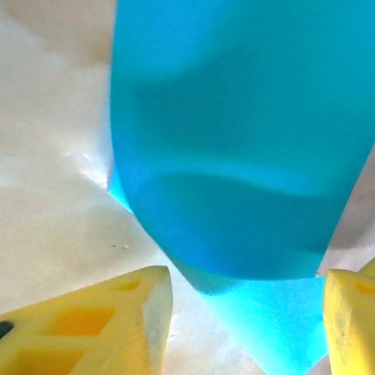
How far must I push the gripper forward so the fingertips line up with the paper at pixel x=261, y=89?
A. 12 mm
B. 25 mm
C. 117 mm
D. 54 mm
B
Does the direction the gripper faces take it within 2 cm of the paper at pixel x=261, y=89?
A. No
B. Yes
A
